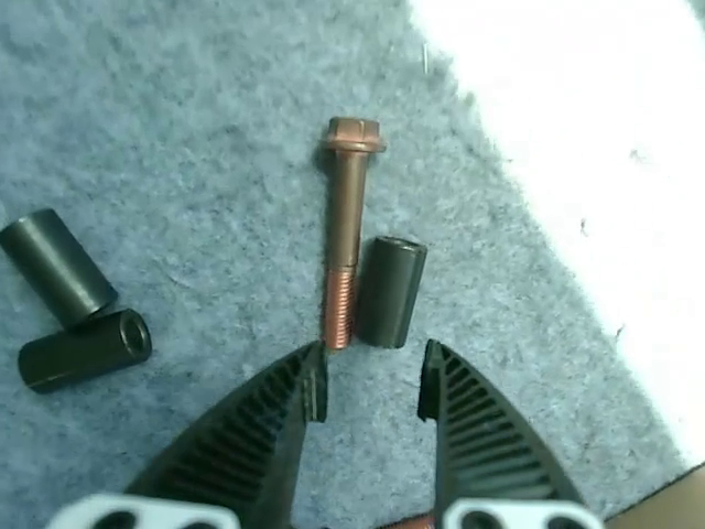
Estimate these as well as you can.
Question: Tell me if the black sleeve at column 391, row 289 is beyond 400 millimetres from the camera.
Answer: No

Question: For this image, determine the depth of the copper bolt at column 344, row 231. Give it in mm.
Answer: Roughly 159 millimetres from the viewpoint.

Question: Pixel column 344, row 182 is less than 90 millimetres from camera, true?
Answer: No

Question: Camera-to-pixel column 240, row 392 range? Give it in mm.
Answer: The depth is 105 millimetres.

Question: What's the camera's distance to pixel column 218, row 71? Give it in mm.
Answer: Somewhere near 154 millimetres.

